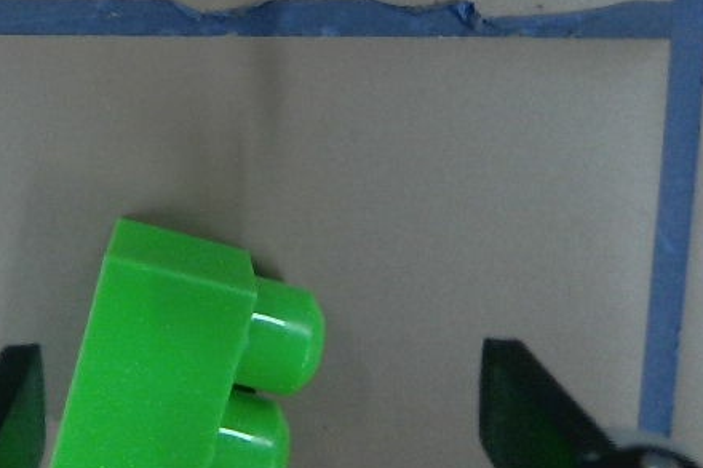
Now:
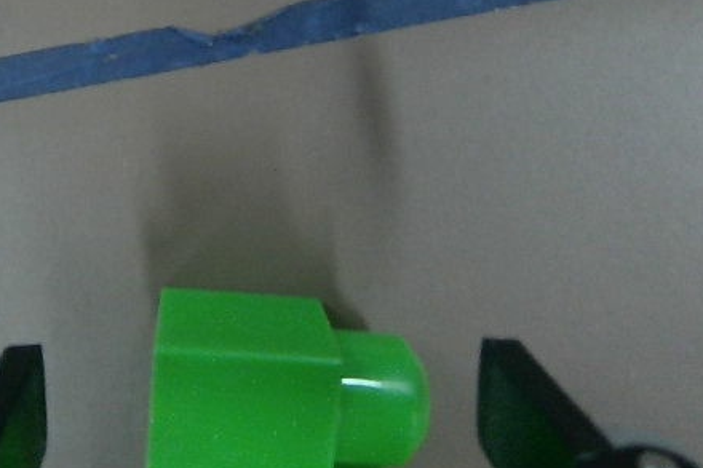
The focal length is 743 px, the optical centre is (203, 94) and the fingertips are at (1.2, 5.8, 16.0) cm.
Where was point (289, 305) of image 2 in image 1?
[222, 250]
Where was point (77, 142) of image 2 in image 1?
[69, 81]
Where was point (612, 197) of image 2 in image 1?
[507, 210]
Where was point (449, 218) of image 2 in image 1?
[369, 202]
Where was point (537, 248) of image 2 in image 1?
[438, 241]
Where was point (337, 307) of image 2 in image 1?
[261, 259]
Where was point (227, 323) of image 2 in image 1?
[168, 251]
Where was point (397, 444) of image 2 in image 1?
[289, 375]
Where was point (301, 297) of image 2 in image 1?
[232, 246]
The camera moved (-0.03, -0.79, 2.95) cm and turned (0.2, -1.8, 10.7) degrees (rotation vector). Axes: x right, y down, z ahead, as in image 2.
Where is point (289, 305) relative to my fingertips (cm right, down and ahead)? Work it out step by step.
Match in image 1: (222, 250)
Lens distortion: small
With the camera's turn undone = (222, 250) rotated by (-0.2, 1.8, -10.7) degrees = (274, 245)
Parallax in y = 245 - 305 = -60 px
Pixels from centre = 245 - 94 = 151 px
Depth = (focal length * move down - pixels from centre * move ahead) / parallax = (743 * (-0.79) - 151 * 2.95) / (-60) = (-586.97 - 445.45) / (-60) = -1032.42 / (-60) = 17.2 cm
Right of the camera = (x - centre x) * depth / focal length = (289 - 203) * 17.2 / 743 = 2.0 cm
Down from the camera = (y - centre y) * depth / focal length = (305 - 94) * 17.2 / 743 = 4.9 cm
Offset = (right, down, depth) - fingertips = (2.0, 4.9, 17.2) - (1.2, 5.8, 16.0) = (0.8, -0.9, 1.2) cm
Is that point where the fingertips would close? maybe
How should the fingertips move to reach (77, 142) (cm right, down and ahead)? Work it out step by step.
Match in image 1: (69, 81)
Lens distortion: small
With the camera's turn undone = (69, 81) rotated by (-0.2, 1.8, -10.7) degrees = (93, 106)
Parallax in y = 106 - 142 = -36 px
Pixels from centre = 106 - 94 = 12 px
Depth = (focal length * move down - pixels from centre * move ahead) / parallax = (743 * (-0.79) - 12 * 2.95) / (-36) = (-586.97 - 35.4) / (-36) = -622.37 / (-36) = 17.3 cm
Right of the camera = (x - centre x) * depth / focal length = (77 - 203) * 17.3 / 743 = -2.9 cm
Down from the camera = (y - centre y) * depth / focal length = (142 - 94) * 17.3 / 743 = 1.1 cm
Offset = (right, down, depth) - fingertips = (-2.9, 1.1, 17.3) - (1.2, 5.8, 16.0) = (-4.1, -4.7, 1.3) cm
Is that point where the fingertips would close? no
